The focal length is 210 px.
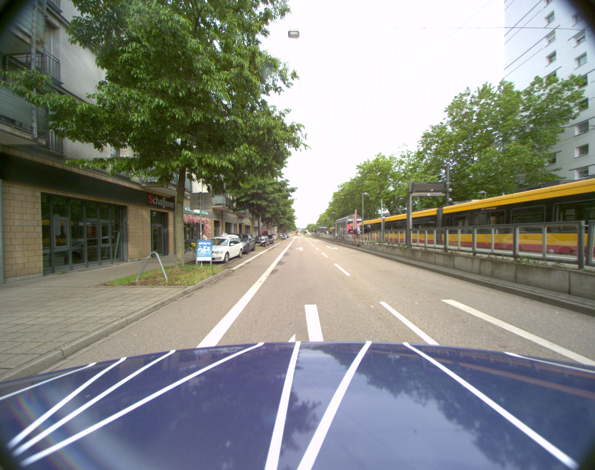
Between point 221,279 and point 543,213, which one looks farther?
point 543,213

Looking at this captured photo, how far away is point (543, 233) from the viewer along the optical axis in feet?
15.2

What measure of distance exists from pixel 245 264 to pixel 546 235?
37.8 ft

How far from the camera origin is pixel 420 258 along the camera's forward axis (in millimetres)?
9070

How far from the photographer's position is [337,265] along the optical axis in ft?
35.3

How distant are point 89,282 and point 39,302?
7.19 feet

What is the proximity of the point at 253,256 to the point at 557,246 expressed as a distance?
16.2 meters

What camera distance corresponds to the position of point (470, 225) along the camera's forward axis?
1637 centimetres

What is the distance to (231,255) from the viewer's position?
12472mm

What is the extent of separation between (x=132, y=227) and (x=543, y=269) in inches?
625

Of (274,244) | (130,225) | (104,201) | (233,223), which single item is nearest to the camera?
(104,201)

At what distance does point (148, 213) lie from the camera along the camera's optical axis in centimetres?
1243

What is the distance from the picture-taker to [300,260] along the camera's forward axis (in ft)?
42.9

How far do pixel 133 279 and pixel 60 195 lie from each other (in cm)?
429

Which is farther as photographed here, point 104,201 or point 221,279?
point 104,201

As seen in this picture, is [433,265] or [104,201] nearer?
[433,265]

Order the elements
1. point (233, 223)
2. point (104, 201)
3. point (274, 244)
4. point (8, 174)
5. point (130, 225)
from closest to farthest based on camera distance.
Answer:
point (8, 174), point (104, 201), point (130, 225), point (233, 223), point (274, 244)

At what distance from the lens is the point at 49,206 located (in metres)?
7.84

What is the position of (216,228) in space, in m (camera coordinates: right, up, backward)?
(-9.28, 0.96, -23.65)

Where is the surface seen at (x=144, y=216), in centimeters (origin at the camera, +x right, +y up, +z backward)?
(-896, 122, -1210)

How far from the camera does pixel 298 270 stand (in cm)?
957

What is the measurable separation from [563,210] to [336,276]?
1018cm

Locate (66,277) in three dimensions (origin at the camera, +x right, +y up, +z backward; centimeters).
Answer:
(-881, -151, -795)
